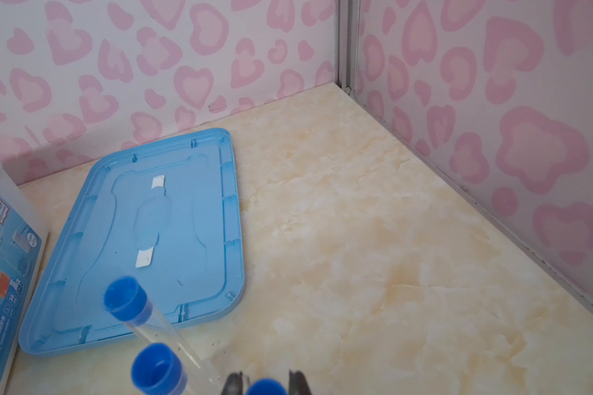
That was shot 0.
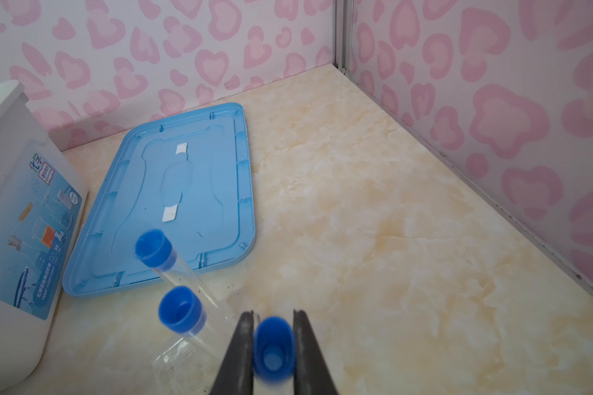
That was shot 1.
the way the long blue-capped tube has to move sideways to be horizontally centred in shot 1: right.
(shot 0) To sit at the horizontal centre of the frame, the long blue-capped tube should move right.
